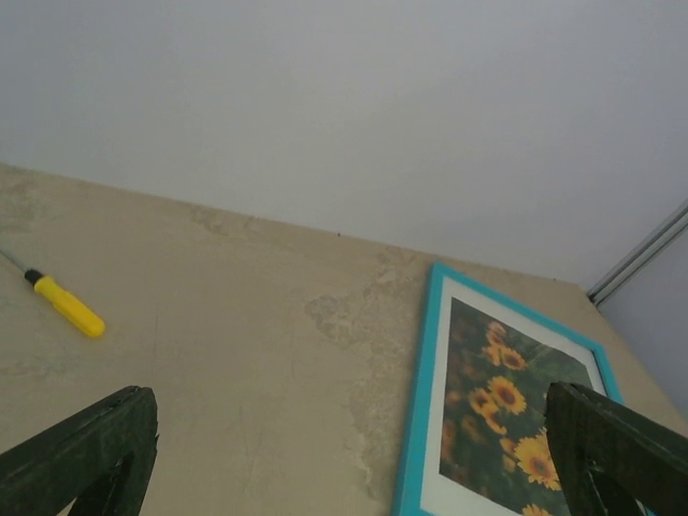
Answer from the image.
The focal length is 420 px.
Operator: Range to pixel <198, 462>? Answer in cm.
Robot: About 35.9 centimetres from the camera.
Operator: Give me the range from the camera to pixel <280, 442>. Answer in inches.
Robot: Depth: 15.8 inches.
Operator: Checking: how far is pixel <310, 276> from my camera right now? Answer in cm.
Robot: Approximately 59.1 centimetres.
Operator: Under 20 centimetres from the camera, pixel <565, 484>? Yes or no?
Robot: yes
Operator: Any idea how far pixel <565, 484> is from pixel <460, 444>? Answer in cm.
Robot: About 42.3 centimetres, straight-line.
